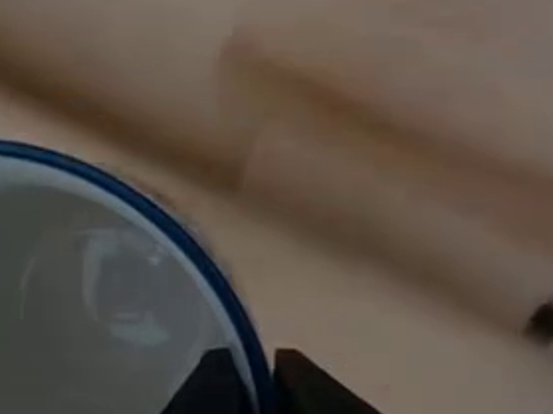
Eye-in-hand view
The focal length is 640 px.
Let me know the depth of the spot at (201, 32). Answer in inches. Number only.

9.6

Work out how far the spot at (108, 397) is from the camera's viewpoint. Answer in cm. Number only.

13.9

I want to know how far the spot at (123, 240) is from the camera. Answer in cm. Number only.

13.5

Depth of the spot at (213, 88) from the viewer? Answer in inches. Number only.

9.9

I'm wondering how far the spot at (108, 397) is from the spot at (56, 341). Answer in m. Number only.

0.017

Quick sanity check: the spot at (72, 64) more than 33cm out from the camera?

No.

